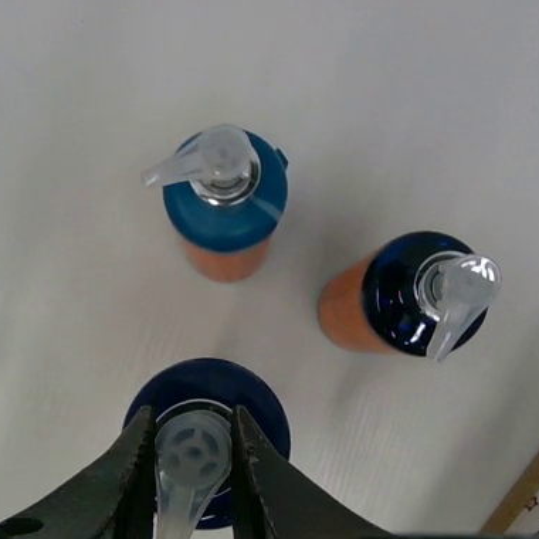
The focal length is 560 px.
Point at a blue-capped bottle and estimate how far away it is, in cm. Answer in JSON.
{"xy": [223, 180], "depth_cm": 20.7}
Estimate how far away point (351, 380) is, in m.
0.373
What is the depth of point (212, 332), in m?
0.377
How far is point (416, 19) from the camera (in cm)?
37.2
